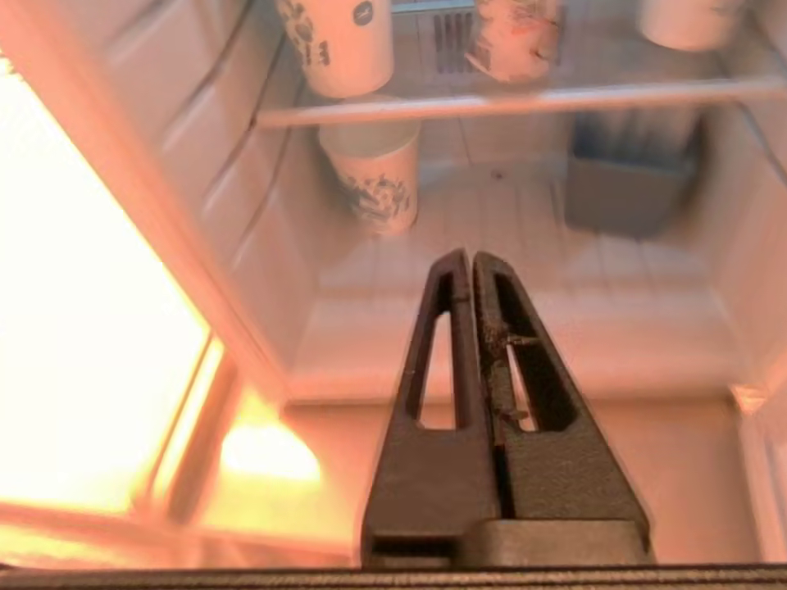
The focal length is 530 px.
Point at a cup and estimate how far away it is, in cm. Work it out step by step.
Location: (338, 29)
Opposite edges: (297, 49), (393, 49)
Apparent size = 393 - 297 = 96 px
True size ≈ 5.5 cm
Distance from the camera = focal length * true size / apparent size = 530 * 5.5 / 96 = 30.4 cm
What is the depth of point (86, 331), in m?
0.499
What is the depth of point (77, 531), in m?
0.410
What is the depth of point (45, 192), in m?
0.642
